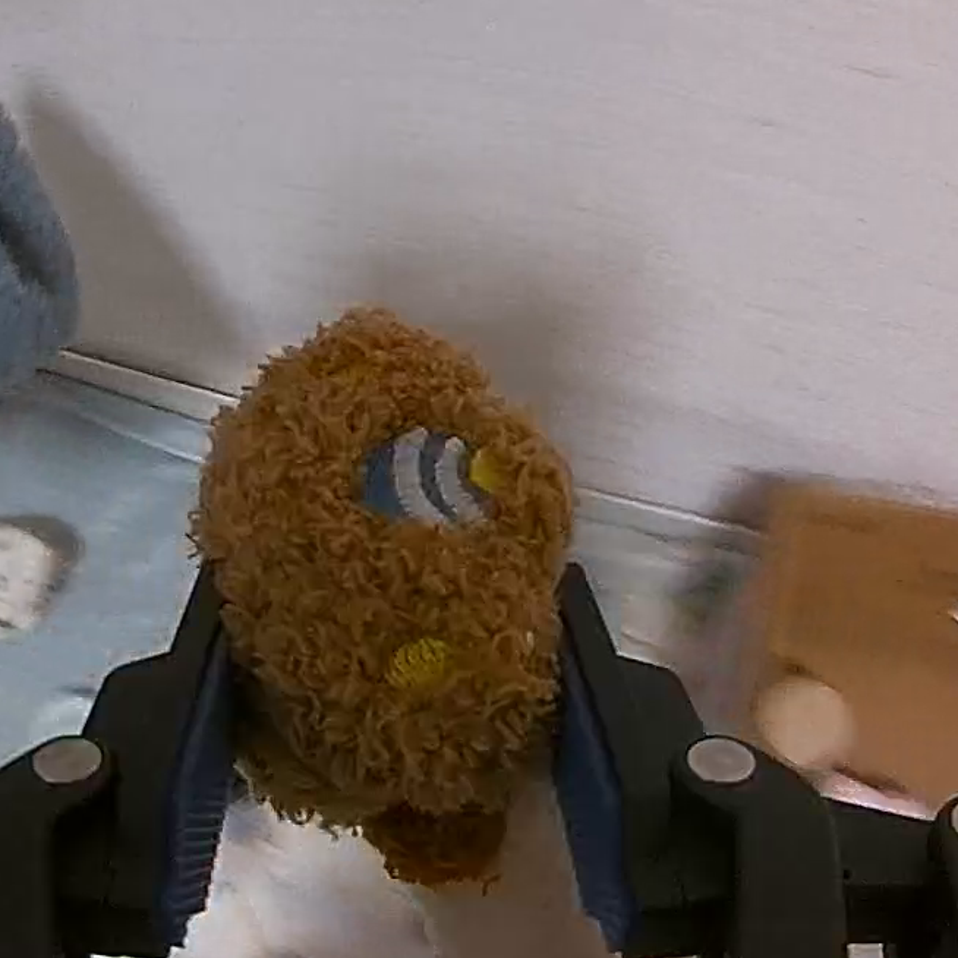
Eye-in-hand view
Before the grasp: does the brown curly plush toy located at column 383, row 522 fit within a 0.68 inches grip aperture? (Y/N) N.
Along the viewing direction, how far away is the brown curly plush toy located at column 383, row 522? 4.0 inches.
